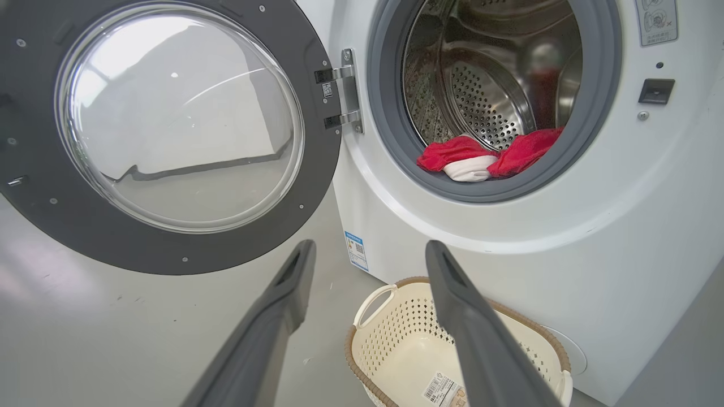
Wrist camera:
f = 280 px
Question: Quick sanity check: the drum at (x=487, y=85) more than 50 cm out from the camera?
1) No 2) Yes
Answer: 2

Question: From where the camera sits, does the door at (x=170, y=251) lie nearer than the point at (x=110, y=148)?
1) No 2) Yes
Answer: 1

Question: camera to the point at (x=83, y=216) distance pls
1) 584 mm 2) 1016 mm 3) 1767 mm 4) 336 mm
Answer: 4

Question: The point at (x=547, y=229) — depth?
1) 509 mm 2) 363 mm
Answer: 2

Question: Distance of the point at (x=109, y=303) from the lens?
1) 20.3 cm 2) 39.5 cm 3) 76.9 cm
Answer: 3

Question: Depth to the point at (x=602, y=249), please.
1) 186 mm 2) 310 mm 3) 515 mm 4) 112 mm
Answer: 2

